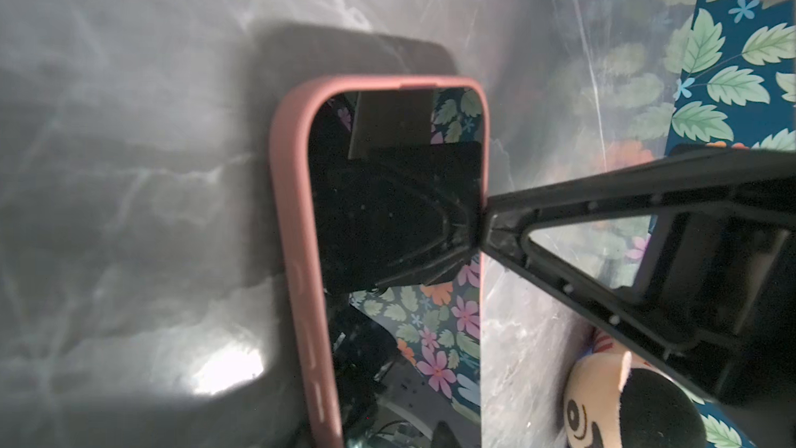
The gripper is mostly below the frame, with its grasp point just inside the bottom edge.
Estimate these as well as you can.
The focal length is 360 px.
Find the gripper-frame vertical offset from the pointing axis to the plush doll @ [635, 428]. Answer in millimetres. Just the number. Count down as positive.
144

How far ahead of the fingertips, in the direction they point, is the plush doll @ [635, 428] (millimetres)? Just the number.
111

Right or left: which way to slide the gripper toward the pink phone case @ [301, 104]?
left

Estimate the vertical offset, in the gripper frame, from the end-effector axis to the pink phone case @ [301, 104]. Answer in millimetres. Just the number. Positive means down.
-79

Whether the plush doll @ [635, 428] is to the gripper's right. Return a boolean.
True

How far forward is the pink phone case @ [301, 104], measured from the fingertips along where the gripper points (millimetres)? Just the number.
10

